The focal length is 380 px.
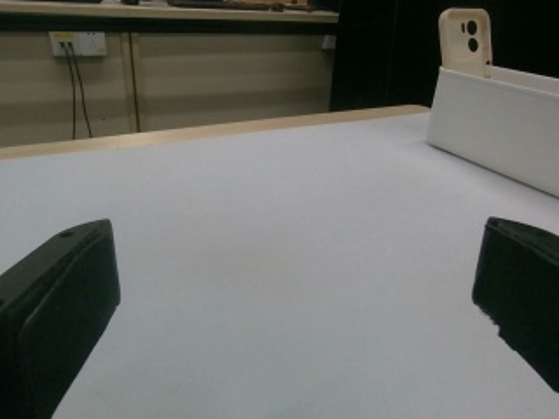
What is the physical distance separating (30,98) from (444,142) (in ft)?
4.276

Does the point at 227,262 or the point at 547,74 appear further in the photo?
the point at 547,74

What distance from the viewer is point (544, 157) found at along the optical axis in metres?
0.393

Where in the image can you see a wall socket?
(77,42)

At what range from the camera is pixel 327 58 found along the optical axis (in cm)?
184.0

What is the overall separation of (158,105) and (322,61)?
0.822m

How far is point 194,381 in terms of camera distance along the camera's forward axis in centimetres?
18.3

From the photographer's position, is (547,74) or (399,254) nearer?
(399,254)

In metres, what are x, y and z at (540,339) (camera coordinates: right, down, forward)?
(0.052, 0.026, 0.078)

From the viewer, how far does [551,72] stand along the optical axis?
1.024 metres

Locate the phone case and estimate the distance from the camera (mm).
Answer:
[465,35], 481 mm

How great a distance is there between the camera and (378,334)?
22.2cm

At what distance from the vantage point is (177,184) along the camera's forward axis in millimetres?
348

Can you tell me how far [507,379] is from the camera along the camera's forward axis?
0.206 meters

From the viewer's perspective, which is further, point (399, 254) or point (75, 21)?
point (75, 21)

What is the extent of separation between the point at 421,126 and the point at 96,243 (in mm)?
559

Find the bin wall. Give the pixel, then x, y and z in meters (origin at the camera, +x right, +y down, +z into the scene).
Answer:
(531,131), at (0.253, -0.078, 0.394)

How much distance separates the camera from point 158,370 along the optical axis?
186 millimetres

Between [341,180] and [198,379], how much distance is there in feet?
0.839

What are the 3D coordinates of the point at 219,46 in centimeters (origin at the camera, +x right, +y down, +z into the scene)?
(-24.7, -66.2, 152.1)
